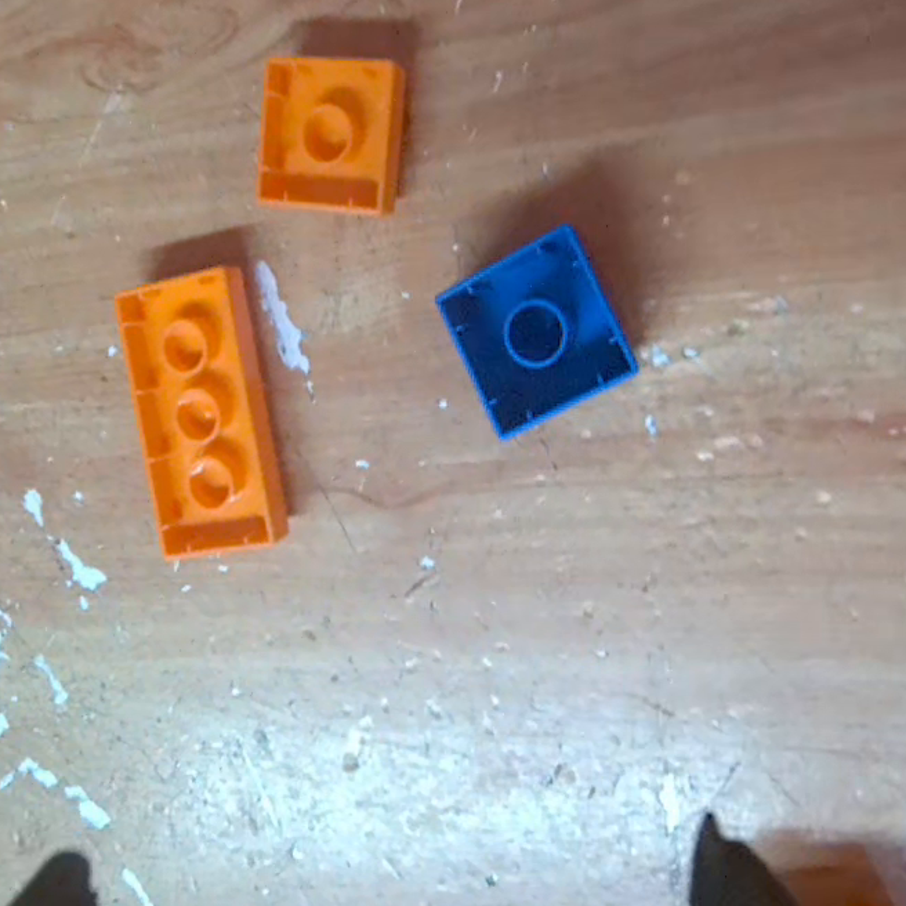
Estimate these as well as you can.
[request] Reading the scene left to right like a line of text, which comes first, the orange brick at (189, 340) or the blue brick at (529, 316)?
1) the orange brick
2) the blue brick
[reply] 1) the orange brick
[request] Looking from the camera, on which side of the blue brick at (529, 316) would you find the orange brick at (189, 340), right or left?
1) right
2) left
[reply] 2) left
